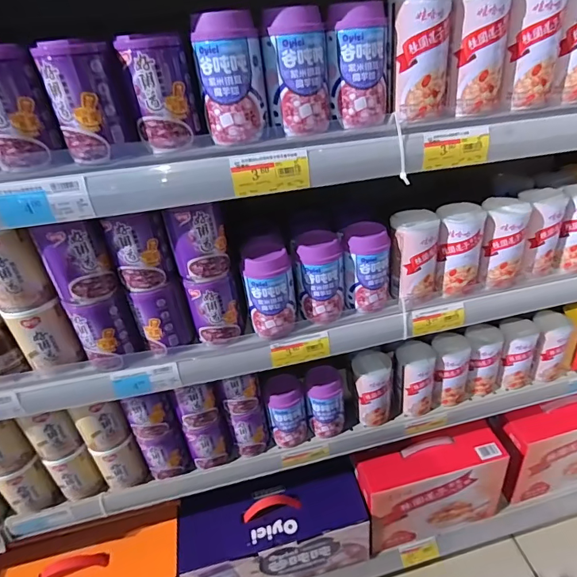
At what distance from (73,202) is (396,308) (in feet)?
1.338

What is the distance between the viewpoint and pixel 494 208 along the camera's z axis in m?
0.558

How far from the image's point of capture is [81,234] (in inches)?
18.33

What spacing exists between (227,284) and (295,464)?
1.141ft

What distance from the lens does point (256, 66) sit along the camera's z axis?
418 mm

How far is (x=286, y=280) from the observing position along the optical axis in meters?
0.534

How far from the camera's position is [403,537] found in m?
0.822

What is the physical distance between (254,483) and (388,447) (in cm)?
27.0

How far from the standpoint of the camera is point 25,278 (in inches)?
19.28

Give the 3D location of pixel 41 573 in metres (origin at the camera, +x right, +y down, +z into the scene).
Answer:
(-0.409, 0.478, 0.745)

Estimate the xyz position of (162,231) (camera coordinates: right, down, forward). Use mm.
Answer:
(-140, -64, 494)

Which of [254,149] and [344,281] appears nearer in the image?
[254,149]

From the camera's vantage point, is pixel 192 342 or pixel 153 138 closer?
pixel 153 138

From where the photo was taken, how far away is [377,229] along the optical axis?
0.547 metres

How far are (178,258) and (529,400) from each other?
0.655 meters

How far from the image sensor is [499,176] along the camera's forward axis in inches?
25.70

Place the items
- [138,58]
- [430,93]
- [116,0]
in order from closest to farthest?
[138,58] → [430,93] → [116,0]

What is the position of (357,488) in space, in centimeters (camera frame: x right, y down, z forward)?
(13.4, 38.0, 79.9)

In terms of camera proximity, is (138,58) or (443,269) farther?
(443,269)

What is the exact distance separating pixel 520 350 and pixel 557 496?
1.431 feet

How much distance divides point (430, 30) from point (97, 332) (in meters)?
0.488

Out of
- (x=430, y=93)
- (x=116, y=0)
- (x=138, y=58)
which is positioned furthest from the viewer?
(x=116, y=0)

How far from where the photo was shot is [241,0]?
746 mm
